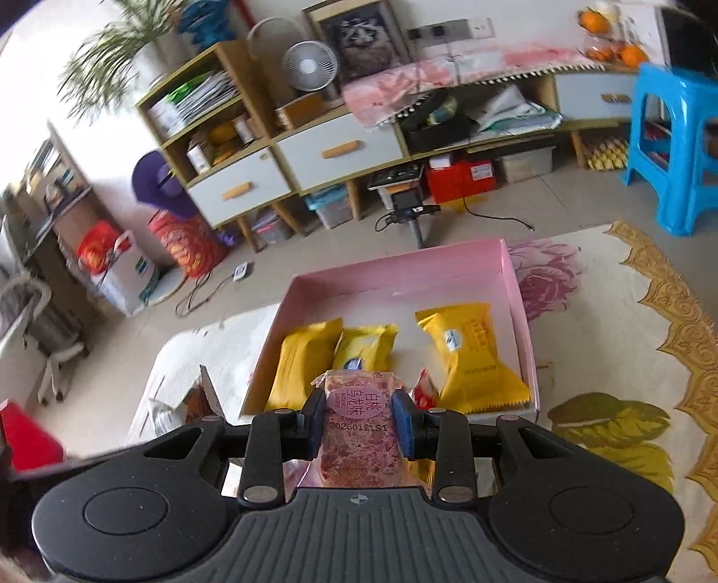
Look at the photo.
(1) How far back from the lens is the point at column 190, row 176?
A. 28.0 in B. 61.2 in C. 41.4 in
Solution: C. 41.4 in
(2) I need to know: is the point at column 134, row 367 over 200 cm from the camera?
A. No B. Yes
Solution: A. No
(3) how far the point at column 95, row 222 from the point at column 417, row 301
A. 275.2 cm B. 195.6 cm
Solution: B. 195.6 cm
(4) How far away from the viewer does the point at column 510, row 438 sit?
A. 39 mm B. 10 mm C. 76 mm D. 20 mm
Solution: C. 76 mm
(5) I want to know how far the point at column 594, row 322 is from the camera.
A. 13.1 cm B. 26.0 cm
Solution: B. 26.0 cm
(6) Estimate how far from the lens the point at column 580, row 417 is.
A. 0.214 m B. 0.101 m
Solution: A. 0.214 m
